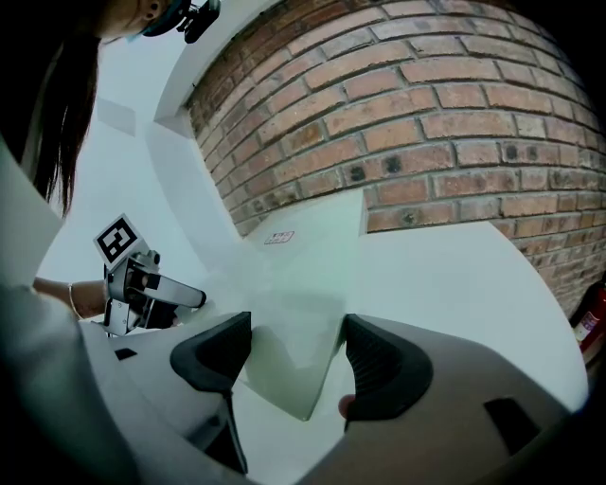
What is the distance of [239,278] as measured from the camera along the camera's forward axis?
150mm

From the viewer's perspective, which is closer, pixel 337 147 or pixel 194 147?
pixel 337 147

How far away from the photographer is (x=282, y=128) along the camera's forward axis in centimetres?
29.4

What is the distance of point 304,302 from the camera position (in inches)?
4.21

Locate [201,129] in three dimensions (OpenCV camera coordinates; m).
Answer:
(-0.383, -0.422, 0.388)

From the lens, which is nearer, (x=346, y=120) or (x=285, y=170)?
(x=346, y=120)

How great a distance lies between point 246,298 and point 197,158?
0.611 m

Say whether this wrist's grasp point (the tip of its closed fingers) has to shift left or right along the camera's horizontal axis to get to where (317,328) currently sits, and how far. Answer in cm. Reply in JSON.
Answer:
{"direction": "right", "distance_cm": 1.7}

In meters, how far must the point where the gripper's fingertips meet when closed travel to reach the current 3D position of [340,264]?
0.054

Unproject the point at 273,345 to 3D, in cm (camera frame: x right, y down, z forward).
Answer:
(-2.2, 7.9, 9.3)

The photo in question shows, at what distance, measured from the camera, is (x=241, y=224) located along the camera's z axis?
53.8cm

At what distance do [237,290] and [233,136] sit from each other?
456mm

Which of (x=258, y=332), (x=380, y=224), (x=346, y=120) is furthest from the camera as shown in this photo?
(x=380, y=224)

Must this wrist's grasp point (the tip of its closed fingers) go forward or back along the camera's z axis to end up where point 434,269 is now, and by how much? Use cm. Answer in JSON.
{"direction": "forward", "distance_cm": 7.9}

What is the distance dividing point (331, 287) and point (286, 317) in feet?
0.140

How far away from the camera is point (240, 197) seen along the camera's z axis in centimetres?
47.0

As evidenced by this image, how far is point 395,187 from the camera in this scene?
258mm

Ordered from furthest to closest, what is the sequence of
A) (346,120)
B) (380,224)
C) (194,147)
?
(194,147)
(380,224)
(346,120)

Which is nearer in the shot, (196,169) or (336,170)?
(336,170)

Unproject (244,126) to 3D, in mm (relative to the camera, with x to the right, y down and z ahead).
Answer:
(-165, -327, 327)

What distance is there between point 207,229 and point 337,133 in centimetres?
52.3

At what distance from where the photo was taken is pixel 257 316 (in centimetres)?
11.0

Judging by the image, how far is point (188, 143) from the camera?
1.337 ft

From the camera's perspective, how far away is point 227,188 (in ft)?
1.554

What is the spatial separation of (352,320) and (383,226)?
28.5cm

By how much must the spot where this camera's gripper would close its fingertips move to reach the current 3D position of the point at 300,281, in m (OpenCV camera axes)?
(0.005, -0.018, 0.013)

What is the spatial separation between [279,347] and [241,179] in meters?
0.474
